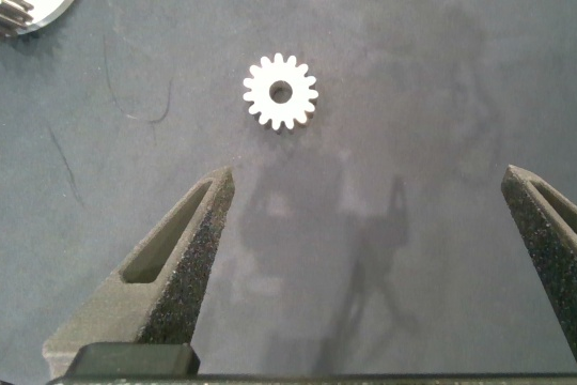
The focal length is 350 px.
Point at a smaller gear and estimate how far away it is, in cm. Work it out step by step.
Pixel: (282, 95)
Endpoints: (275, 55), (285, 126)
Apparent size = √((285 − 275)² + (126 − 55)²) = 72 px
Real size ≈ 4.6 cm
Depth = focal length × real size ÷ apparent size = 350 × 4.6 ÷ 72 = 22.4 cm
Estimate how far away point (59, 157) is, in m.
0.252
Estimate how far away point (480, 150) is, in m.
0.274
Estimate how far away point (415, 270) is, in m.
0.280
